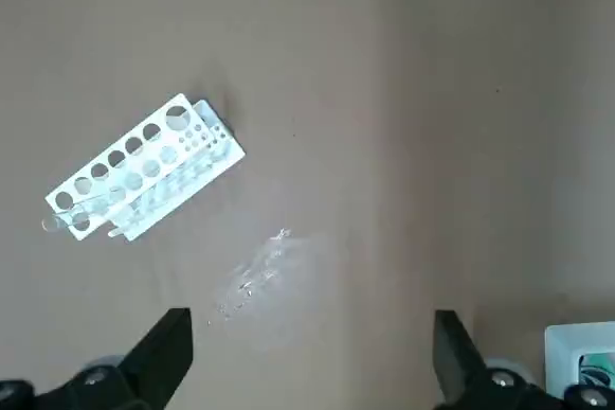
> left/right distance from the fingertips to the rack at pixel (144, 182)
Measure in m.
0.235m to the left to line up with the rack at pixel (144, 182).
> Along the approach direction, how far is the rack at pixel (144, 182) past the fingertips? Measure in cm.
Estimated 34.8cm.
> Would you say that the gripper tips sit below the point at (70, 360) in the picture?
No.
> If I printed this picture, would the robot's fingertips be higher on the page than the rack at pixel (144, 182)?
No.
